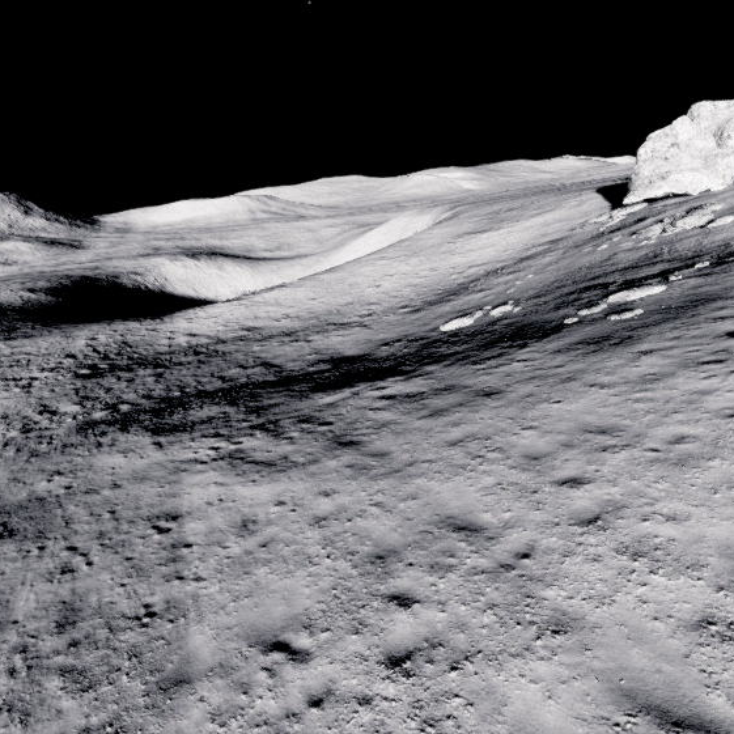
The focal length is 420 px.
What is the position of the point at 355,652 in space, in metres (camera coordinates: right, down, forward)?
(-0.19, 4.69, 6.86)

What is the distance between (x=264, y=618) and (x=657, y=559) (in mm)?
6962

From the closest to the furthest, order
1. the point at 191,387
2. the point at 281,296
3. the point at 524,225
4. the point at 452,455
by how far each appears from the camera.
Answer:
1. the point at 452,455
2. the point at 191,387
3. the point at 524,225
4. the point at 281,296

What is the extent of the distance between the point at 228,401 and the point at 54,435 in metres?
9.33

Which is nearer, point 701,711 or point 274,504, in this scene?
point 701,711

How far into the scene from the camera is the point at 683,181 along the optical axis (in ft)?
104

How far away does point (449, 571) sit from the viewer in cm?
774

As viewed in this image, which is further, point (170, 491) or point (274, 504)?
point (170, 491)

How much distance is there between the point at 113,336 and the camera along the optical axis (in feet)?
145

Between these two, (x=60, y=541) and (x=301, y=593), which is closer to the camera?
(x=301, y=593)

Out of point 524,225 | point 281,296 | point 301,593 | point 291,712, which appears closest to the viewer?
point 291,712

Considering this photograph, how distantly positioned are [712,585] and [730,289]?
12.9m

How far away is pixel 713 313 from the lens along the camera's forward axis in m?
13.2

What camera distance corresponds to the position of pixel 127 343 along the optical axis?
1622 inches

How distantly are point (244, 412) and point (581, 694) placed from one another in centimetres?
1673

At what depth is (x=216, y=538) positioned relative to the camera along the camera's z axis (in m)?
10.8

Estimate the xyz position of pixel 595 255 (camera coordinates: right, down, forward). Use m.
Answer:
(15.10, -7.33, 27.77)

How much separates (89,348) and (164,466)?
3172 cm

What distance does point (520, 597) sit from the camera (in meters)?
6.87

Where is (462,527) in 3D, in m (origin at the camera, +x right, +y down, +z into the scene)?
(1.96, 3.31, 8.61)

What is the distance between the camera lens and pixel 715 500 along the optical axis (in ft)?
23.9

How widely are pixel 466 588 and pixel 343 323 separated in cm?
3084

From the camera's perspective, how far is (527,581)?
7083 mm
